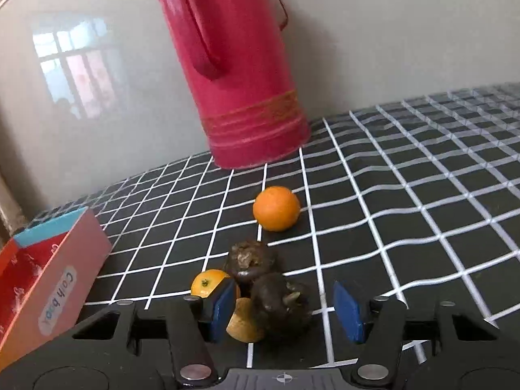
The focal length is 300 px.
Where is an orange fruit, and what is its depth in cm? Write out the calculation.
Location: (276, 207)
Edges: (259, 224), (293, 193)
Span in the image = sqrt((293 - 259)^2 + (224 - 193)^2) = 46 px
Physical span ≈ 3.6 cm
Depth = focal length * physical span / span in the image = 300 * 3.6 / 46 = 23.5 cm
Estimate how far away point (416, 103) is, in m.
0.43
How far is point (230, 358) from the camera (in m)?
0.16
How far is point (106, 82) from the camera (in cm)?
43.7
